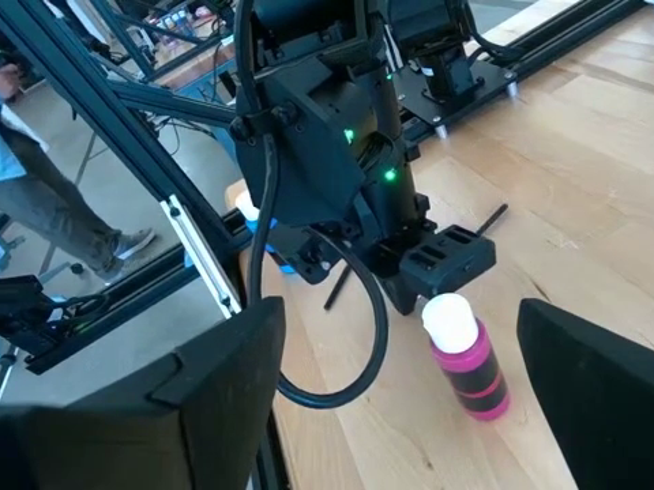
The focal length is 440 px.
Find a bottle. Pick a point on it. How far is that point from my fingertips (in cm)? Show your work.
Where the fingertips would meet: at (407, 317), depth ≈ 10.9 cm
Bottle: at (465, 357), depth ≈ 24.7 cm
Ahead = object depth − fingertip depth = 24.7 − 10.9 = 13.8 cm
Right of the fingertips ≈ 4.6 cm
Down from the fingertips ≈ 4.6 cm
Straight-line distance = √(ahead² + right² + down²) = √(13.8² + 4.6² + 4.6²) = 15.3 cm
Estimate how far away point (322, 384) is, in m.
0.37
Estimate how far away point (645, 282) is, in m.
0.31
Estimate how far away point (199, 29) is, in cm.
170.6
